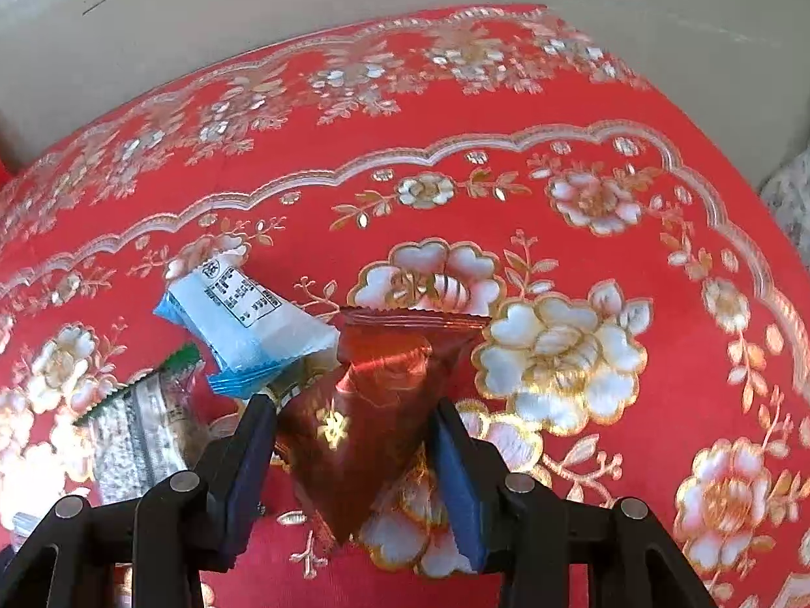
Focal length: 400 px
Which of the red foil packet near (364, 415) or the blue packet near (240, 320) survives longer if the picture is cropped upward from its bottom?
the blue packet

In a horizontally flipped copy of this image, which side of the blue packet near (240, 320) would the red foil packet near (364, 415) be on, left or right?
left

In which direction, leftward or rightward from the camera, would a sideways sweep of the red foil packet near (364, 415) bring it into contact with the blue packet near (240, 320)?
leftward

